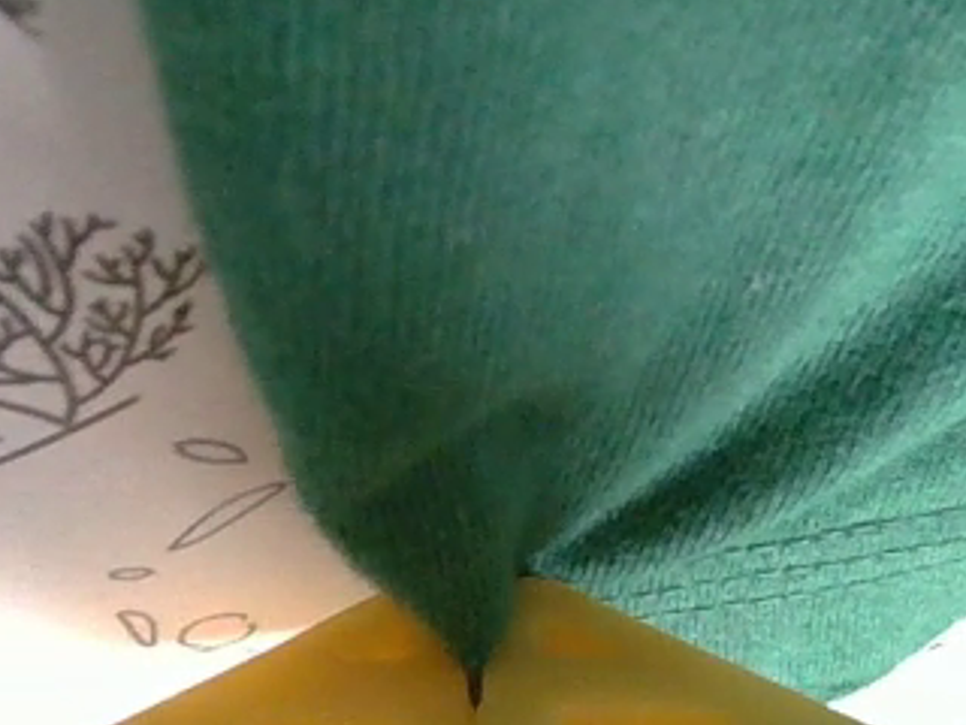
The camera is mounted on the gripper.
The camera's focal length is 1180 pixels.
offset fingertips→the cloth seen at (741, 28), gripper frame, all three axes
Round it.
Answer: right 1 cm, up 6 cm, back 2 cm
